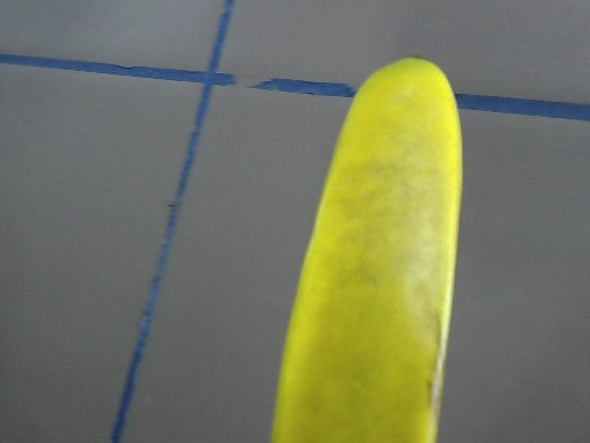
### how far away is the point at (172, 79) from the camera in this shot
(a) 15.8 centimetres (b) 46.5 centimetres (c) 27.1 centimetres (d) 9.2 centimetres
b

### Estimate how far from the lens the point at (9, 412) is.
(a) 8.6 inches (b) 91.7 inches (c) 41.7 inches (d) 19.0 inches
d

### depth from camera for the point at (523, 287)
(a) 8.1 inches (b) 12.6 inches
b

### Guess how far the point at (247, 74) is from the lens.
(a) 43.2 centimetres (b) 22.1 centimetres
a

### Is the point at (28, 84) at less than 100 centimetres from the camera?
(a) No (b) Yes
b

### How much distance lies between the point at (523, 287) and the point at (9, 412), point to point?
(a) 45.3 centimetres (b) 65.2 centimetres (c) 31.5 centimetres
a

